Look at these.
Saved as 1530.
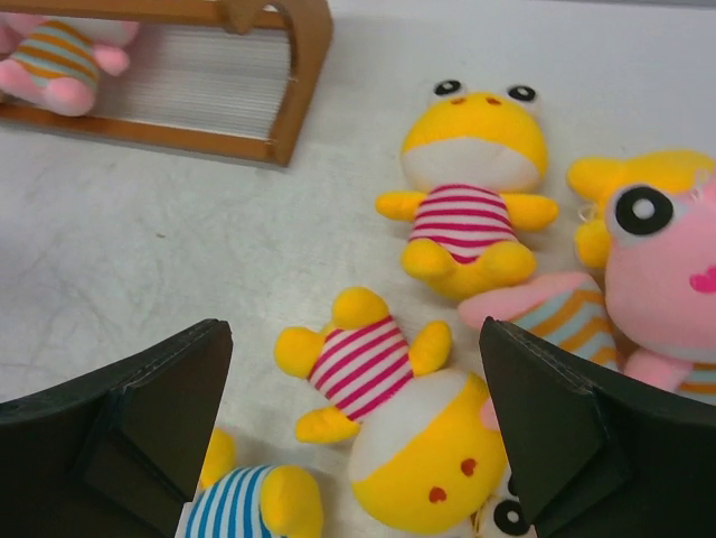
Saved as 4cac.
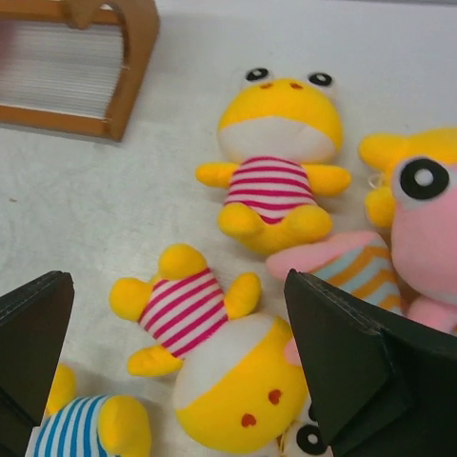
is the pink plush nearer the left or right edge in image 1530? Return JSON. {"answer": "right"}
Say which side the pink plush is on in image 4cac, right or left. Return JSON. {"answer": "right"}
